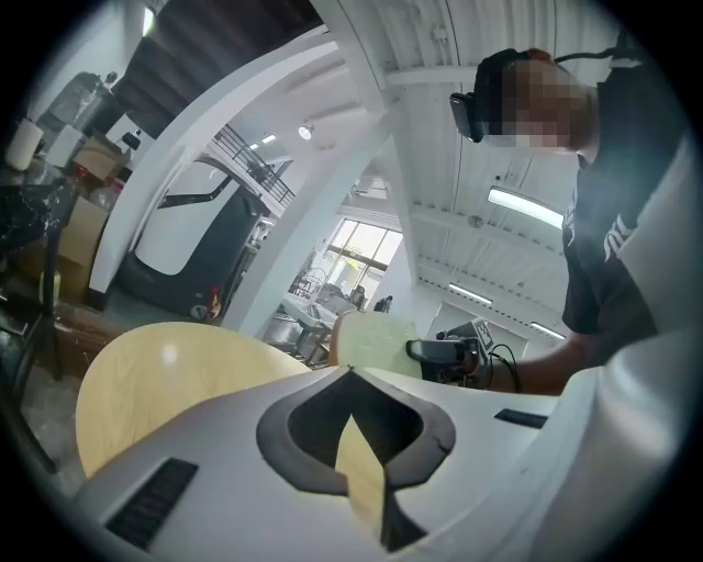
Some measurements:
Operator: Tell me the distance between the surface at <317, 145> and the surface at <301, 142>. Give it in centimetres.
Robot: 68.1 cm.
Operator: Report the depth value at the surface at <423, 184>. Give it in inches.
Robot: 77.0 in.
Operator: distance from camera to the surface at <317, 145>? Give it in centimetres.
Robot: 475.7 cm.
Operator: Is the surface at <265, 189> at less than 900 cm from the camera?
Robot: Yes.
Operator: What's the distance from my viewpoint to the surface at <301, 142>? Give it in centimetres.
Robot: 477.9 cm.
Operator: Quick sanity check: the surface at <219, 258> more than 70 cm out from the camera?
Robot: Yes.
